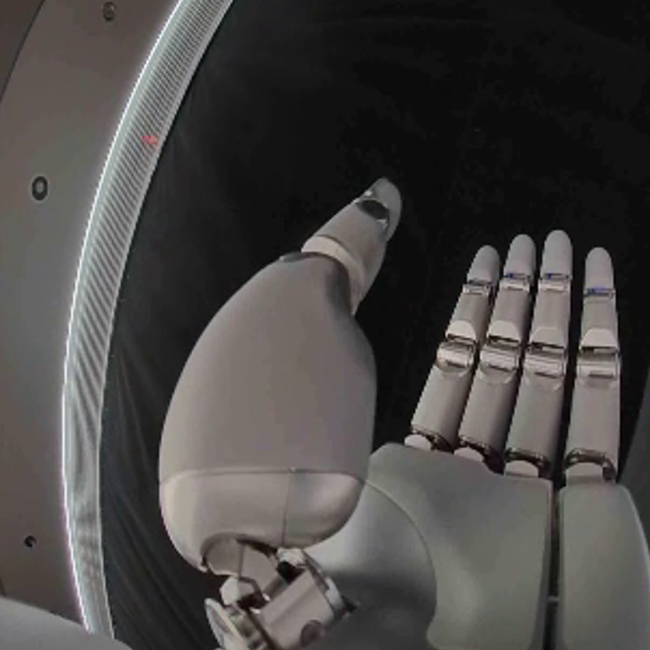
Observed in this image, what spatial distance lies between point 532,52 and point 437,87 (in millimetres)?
217

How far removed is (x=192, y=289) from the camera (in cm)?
89.2

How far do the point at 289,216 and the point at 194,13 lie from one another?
1242mm

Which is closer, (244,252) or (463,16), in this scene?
(463,16)

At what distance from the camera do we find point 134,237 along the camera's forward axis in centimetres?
125.2

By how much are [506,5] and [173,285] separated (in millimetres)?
1181

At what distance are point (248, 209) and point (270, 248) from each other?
0.138 m

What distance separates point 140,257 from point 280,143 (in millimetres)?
843

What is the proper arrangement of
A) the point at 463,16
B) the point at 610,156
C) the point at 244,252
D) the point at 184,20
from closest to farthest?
the point at 610,156, the point at 463,16, the point at 244,252, the point at 184,20

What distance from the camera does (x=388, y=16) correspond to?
0.573m

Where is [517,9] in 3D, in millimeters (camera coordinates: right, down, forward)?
(396, -561, 383)

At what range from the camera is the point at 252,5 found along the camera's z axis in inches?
38.39

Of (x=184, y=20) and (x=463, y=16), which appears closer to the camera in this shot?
(x=463, y=16)

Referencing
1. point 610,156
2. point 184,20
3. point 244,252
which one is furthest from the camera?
point 184,20

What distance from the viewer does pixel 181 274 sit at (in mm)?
939

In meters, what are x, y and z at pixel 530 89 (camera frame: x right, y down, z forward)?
(0.374, -0.357, 0.376)

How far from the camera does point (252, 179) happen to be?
775 millimetres

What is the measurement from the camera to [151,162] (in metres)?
1.206

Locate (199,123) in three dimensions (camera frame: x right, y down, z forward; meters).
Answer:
(-0.536, -0.614, 1.021)

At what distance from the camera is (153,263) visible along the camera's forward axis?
1082 mm

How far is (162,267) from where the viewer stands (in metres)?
1.031

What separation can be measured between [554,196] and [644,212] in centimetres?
18.1

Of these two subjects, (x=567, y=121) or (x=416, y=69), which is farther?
(x=416, y=69)
